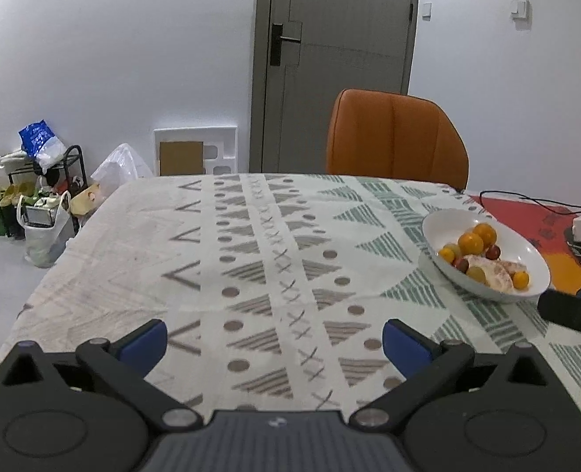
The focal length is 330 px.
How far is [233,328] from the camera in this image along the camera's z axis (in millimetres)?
297

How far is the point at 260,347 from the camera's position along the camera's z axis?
0.280 m

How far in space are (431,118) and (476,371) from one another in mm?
980

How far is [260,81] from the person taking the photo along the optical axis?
1.597 metres

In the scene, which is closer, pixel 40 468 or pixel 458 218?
pixel 40 468

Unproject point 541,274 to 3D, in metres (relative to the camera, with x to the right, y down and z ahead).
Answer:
(0.353, 0.051, 0.358)

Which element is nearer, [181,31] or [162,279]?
[162,279]

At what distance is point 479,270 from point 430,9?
5.464 ft

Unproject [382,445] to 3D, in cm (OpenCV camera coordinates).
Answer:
(1.7, 3.8, 5.0)

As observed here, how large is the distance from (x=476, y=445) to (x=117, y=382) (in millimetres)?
81

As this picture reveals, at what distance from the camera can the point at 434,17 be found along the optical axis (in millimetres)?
1315

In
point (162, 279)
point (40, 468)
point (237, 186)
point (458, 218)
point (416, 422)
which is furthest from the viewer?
point (237, 186)

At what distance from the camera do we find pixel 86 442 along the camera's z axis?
0.043 m

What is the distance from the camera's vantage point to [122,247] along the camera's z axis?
15.10 inches

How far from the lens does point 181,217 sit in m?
0.461

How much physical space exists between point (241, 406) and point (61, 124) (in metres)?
1.962

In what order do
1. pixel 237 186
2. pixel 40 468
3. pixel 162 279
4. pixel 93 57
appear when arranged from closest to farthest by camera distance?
pixel 40 468 < pixel 162 279 < pixel 237 186 < pixel 93 57

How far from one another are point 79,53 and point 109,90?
30.9 cm

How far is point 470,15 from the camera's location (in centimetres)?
105.3

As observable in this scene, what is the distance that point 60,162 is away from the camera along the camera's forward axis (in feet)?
4.824

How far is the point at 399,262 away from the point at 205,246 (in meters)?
0.247

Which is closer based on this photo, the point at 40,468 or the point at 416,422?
the point at 40,468

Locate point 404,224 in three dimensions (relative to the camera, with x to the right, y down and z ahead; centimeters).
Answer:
(17.9, -1.8, 49.3)
